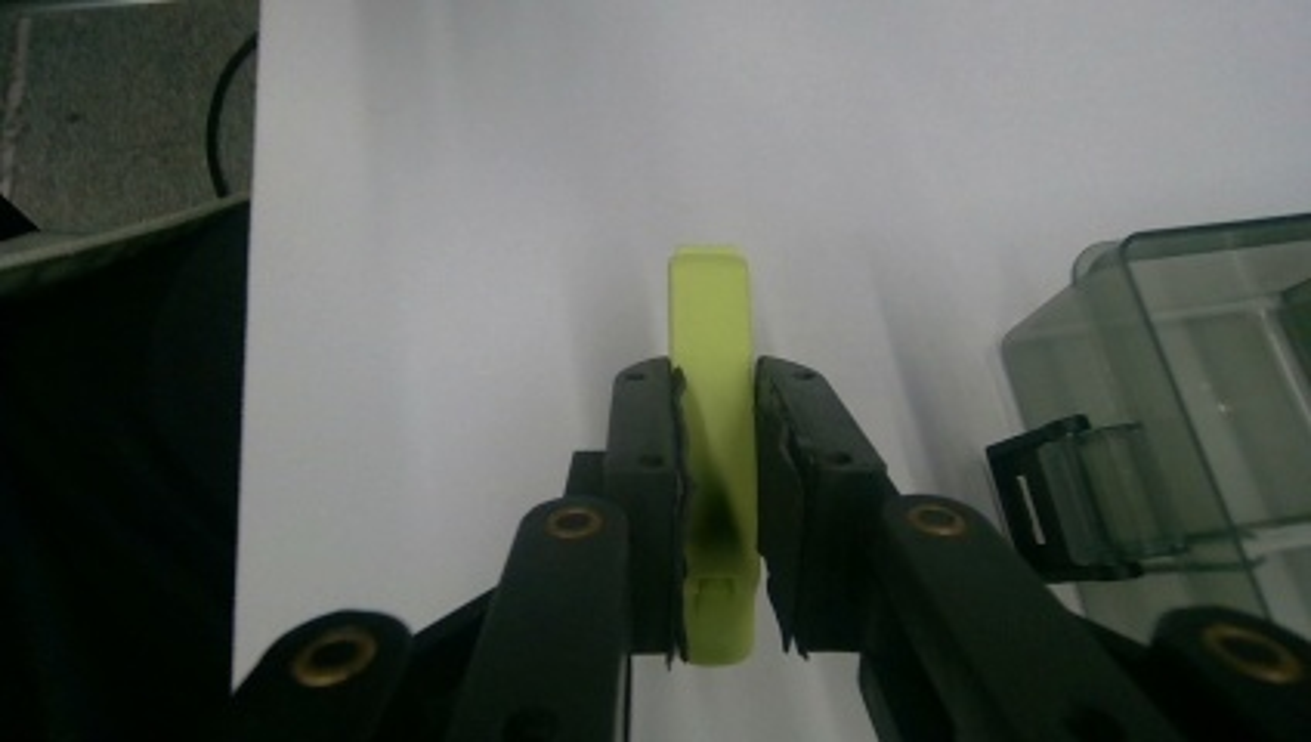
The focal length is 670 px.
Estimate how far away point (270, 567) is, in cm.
12.7
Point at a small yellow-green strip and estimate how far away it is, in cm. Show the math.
Position in the image: (709, 310)
Edges: (708, 248), (719, 662)
Apparent size = sqrt((719 - 708)**2 + (662 - 248)**2) = 414 px
Real size ~ 5.4 cm
Depth = focal length * real size / apparent size = 670 * 5.4 / 414 = 8.7 cm
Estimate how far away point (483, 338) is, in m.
0.142
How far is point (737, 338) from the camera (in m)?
0.091
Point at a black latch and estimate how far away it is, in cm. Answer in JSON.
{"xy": [1040, 486], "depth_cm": 11.9}
